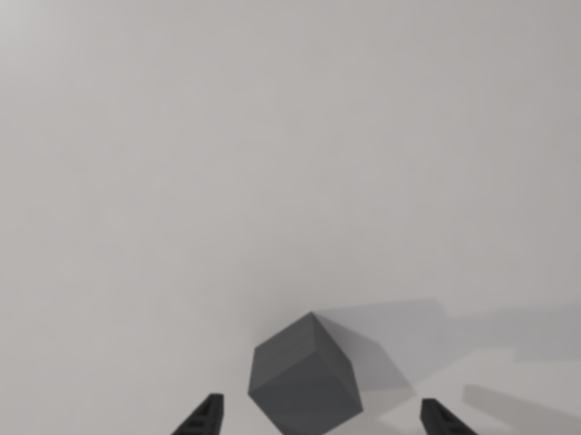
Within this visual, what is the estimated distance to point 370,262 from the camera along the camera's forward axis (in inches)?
6.76

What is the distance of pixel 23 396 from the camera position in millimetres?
188

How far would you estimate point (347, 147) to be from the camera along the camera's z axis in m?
0.160

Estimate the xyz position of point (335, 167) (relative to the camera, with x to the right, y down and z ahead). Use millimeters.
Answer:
(18, -20, 162)

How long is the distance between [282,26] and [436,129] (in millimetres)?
71

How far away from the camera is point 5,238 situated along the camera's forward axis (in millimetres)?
169

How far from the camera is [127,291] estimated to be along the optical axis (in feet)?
0.574

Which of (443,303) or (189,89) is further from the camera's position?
(443,303)

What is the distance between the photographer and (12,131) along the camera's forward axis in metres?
0.158

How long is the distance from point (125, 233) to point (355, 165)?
10.1 centimetres

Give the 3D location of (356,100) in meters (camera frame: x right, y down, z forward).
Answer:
(0.026, -0.045, 0.156)

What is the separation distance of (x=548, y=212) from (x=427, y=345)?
0.248 ft

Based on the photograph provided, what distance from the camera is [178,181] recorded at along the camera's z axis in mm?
163

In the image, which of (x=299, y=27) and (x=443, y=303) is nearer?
(x=299, y=27)

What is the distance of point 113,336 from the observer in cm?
18.0

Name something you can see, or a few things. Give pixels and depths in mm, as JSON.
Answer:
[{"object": "block", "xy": [303, 382], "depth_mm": 149}]

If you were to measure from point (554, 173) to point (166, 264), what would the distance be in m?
0.165
